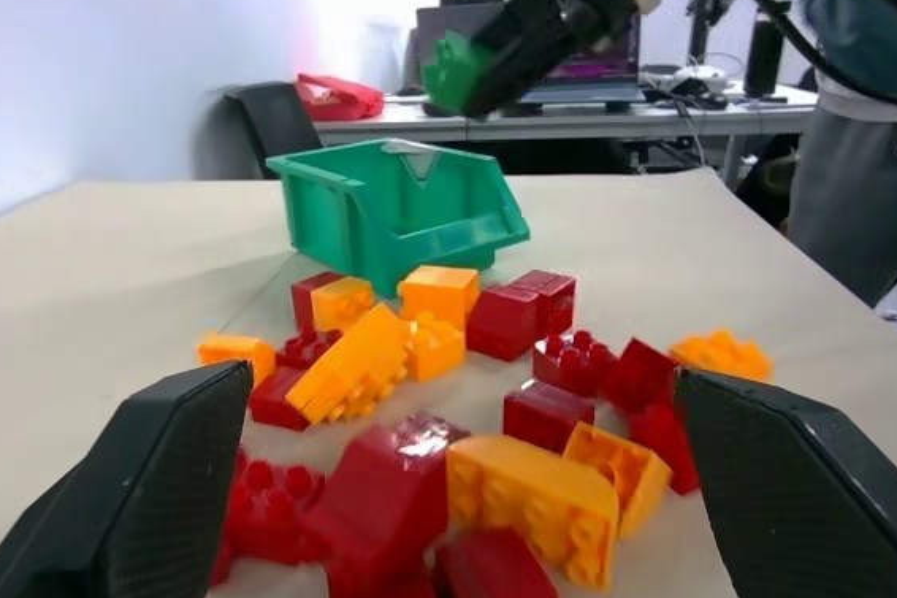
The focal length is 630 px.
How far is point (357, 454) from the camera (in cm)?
20.1
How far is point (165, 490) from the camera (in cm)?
6.9
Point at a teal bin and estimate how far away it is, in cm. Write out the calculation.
Position in the image: (414, 186)
Endpoints: (290, 234), (512, 195)
Span in the image = √((512 − 290)² + (234 − 195)²) = 225 px
Physical span ≈ 18.0 cm
Distance from the camera = focal length × physical span / span in the image = 630 × 18.0 / 225 = 50.4 cm
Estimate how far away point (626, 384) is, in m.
0.29
